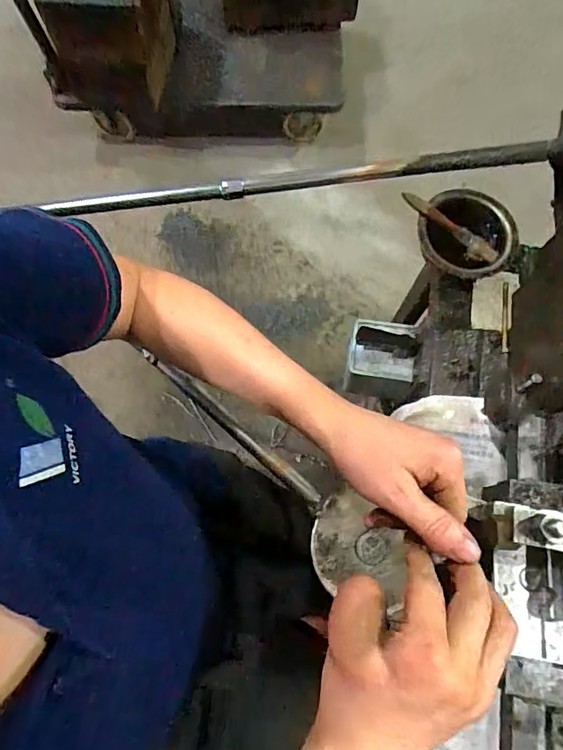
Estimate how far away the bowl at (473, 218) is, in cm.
65.3
